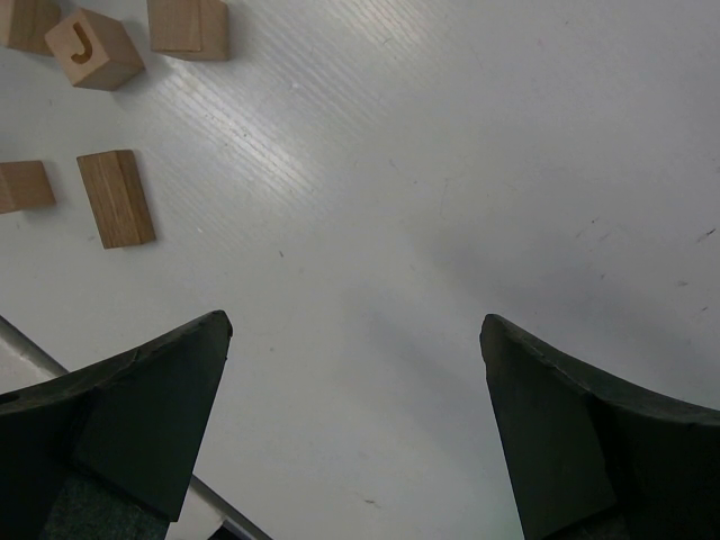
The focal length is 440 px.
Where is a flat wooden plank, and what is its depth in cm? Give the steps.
Location: (116, 197)
Edges: (104, 152), (129, 245)
Span in pixels = √((129 − 104)² + (245 − 152)²) = 96 px
Real span ≈ 5.8 cm
Distance = focal length × real span ÷ span in pixels = 440 × 5.8 ÷ 96 = 26.6 cm
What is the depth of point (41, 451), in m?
0.067
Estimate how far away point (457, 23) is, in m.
0.226
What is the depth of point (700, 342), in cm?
25.0
